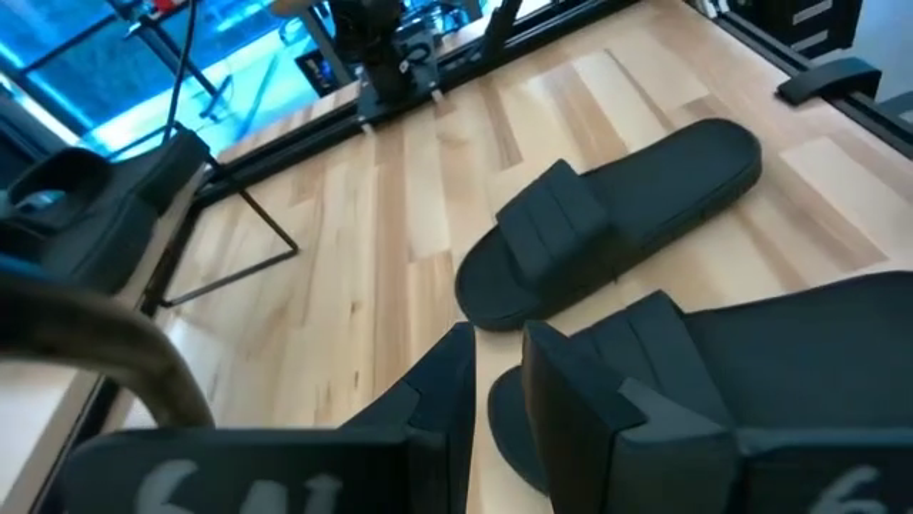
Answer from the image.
Question: How far sideways must you move the gripper to be aligned with the strap located at <552, 219>?
Answer: About 0.052 m to the right, I think.

Question: What lateral offset do the fingertips have to make up to be aligned with the black slide located at <585, 223>?
Answer: Roughly 0.070 m to the right.

Question: How far is the black slide located at <585, 223> in front of your fingers, counting only the direction they point?
Answer: Roughly 0.192 m ahead of the tips.

